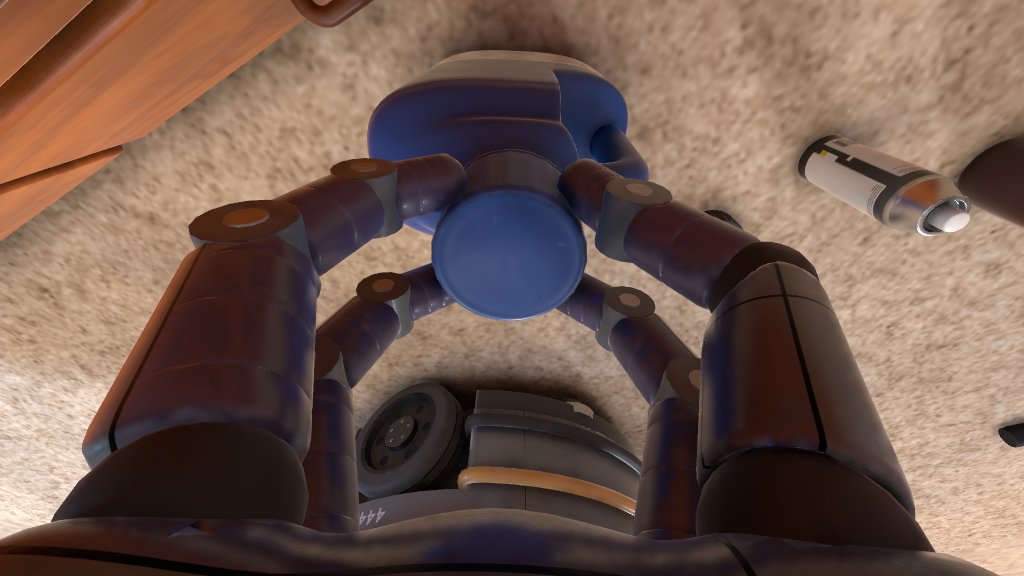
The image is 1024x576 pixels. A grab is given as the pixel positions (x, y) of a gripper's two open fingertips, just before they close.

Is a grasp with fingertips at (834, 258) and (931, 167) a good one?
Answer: No

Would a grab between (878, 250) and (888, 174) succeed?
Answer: No

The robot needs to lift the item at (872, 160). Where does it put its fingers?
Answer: [[879, 237], [959, 164]]

